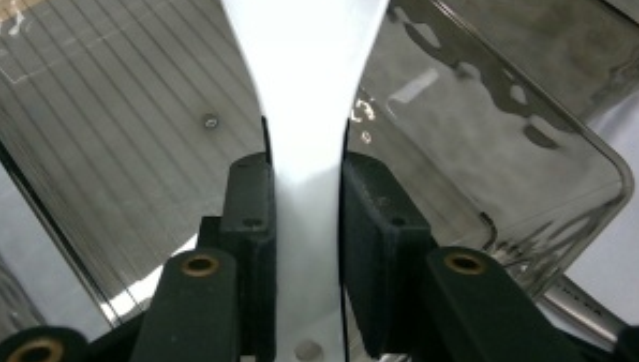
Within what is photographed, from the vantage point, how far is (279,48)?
85 millimetres

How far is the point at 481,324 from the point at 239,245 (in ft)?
0.112

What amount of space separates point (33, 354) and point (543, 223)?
7.15 inches

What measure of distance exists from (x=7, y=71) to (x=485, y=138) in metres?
0.222

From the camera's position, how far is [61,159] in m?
0.199

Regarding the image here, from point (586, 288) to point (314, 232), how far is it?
192 millimetres

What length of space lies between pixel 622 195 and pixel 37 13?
26.5 centimetres

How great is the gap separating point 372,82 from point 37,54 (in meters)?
0.168

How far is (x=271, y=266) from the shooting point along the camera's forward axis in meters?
0.072

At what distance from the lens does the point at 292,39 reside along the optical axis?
0.085 meters

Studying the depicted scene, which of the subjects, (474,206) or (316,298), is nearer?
(316,298)

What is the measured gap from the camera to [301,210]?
0.289ft

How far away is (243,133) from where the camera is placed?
22.1cm

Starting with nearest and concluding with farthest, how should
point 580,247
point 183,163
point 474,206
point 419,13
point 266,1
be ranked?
point 266,1 → point 580,247 → point 419,13 → point 183,163 → point 474,206

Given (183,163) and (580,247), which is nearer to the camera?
(580,247)

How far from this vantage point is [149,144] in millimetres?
210

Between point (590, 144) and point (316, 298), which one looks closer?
point (316, 298)

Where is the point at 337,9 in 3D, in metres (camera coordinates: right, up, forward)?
(0.003, 0.032, 0.086)

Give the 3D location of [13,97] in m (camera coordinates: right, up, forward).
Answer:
(-0.145, 0.039, 0.203)

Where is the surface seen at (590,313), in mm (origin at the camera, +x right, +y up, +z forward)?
(117, -58, 220)

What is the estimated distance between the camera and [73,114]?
20.7cm

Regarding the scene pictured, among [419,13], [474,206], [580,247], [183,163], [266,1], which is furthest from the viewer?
[474,206]

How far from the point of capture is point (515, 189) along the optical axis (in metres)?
0.204
